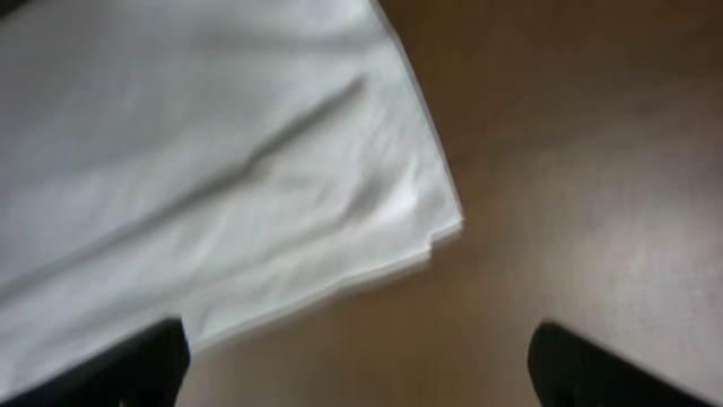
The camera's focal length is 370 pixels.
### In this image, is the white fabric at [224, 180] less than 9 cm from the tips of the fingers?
no

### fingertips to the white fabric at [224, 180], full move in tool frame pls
9.8 cm to the left; 2.4 cm down; 17.5 cm forward

